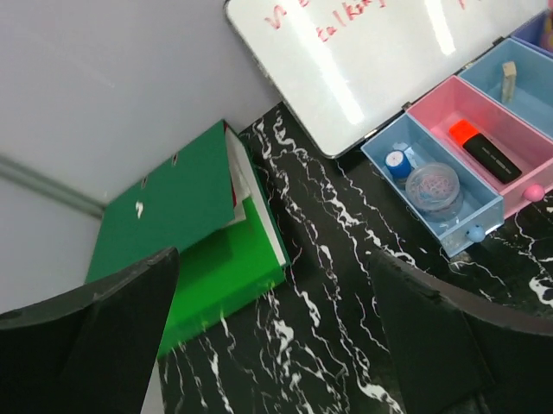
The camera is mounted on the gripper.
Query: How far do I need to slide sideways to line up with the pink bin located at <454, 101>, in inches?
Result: It's 9.6 in right.
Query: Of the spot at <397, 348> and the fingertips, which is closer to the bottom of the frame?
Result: The spot at <397, 348> is closer to the bottom edge than the fingertips.
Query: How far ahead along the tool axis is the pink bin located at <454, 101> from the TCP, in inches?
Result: 13.2 in forward.
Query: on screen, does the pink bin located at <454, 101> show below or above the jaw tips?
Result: In the image, the pink bin located at <454, 101> is above the jaw tips.
